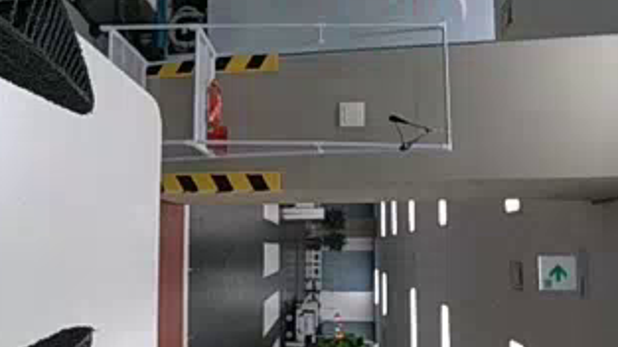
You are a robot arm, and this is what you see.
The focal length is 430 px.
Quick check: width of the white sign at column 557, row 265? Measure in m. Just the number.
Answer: 0.23
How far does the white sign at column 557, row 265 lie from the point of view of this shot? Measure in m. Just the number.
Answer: 2.79
